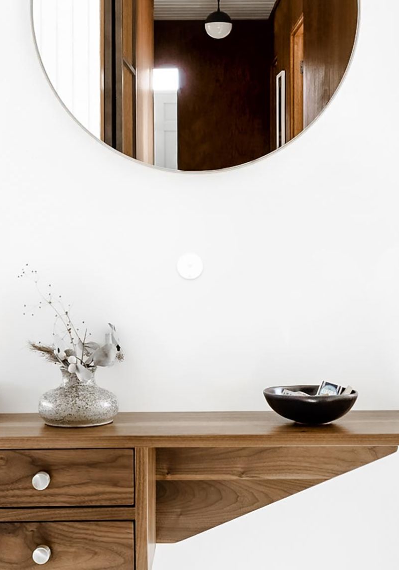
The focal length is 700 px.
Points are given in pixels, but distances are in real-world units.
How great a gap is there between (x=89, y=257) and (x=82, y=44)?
51cm

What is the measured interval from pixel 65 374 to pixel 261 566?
75 cm

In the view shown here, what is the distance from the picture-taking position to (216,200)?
170 cm

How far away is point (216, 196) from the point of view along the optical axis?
5.58ft

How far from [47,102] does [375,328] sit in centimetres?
97

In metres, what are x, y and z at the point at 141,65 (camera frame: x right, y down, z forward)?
(-0.14, -0.52, 1.66)

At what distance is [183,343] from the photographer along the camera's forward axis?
170 centimetres

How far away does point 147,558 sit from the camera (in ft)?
4.54

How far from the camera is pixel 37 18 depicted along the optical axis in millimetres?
1663

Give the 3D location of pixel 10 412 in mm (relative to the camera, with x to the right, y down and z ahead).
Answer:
(-462, 310, 1706)

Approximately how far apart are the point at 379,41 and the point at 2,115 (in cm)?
93

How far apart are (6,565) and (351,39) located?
139cm

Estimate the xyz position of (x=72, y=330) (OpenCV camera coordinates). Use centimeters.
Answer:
(-31, 11, 170)

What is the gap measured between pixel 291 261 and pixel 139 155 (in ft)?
1.47

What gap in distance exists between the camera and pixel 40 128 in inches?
66.7

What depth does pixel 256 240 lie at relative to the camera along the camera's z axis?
5.58ft

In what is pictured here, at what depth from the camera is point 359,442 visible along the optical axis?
1.38 m

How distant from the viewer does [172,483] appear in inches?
65.6
